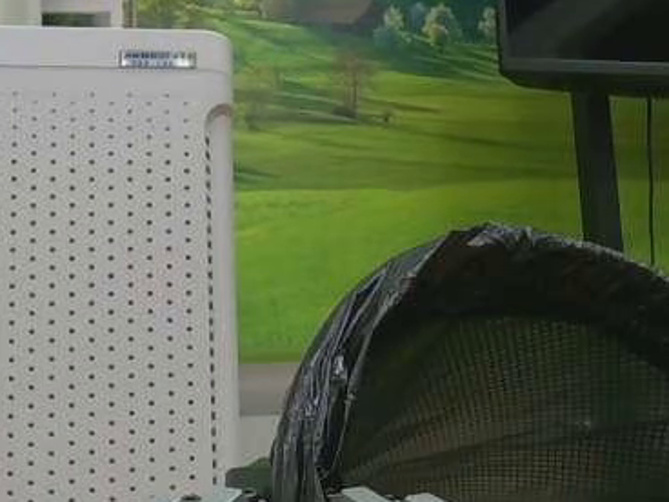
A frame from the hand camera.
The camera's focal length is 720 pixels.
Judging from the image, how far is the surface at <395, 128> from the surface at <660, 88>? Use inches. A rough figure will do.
16 inches
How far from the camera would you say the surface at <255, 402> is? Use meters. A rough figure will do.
1.12 meters
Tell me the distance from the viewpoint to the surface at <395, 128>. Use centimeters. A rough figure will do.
128 centimeters
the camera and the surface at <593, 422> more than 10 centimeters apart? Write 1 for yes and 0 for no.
1
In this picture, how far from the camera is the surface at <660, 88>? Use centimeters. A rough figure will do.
114 centimeters
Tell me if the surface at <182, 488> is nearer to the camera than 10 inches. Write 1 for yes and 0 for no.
0
